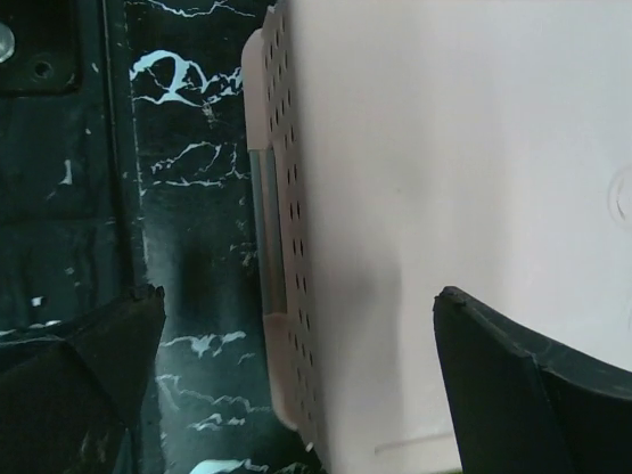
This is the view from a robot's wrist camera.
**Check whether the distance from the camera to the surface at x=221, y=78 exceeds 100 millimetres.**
Yes.

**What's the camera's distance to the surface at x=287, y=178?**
~203 millimetres.

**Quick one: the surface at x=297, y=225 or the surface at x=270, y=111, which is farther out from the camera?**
The surface at x=270, y=111.

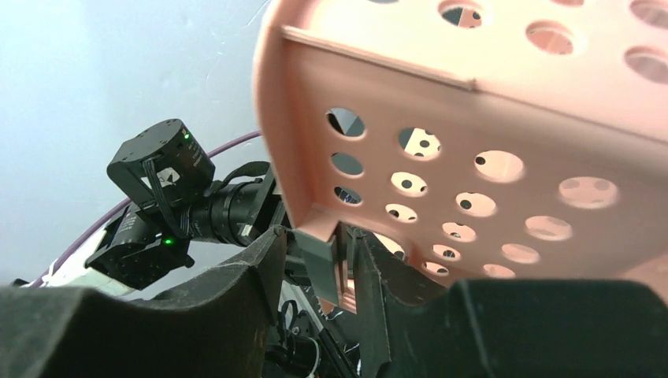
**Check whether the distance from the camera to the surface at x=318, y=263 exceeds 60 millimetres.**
Yes.

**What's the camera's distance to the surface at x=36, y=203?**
~586 millimetres.

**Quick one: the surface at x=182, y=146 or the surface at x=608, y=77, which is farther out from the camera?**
The surface at x=182, y=146.

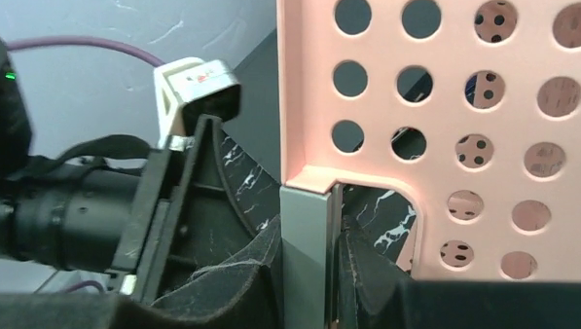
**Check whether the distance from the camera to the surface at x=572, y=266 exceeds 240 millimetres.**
No.

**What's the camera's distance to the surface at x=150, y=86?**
~641 millimetres.

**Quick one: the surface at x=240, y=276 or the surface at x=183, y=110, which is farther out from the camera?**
The surface at x=183, y=110.

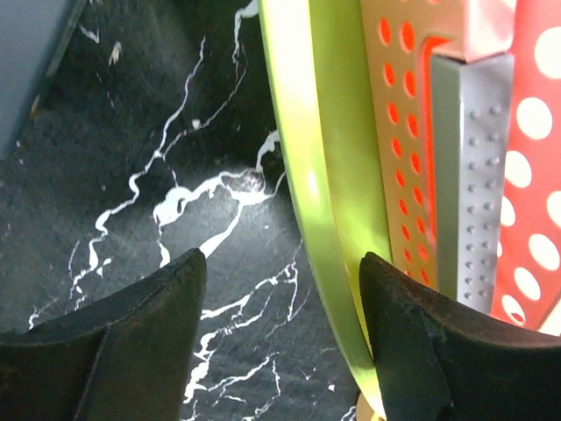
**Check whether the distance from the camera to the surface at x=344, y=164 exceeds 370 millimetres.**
No.

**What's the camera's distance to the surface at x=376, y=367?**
~124 millimetres.

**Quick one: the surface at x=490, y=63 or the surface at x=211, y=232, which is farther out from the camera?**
The surface at x=211, y=232.

